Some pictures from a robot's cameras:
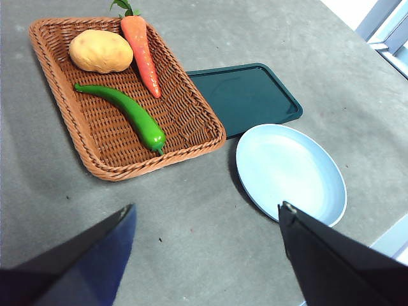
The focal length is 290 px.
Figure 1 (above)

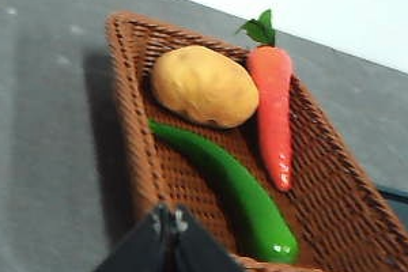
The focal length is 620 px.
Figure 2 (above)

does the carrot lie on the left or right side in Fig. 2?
Right
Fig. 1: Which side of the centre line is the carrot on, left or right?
Left
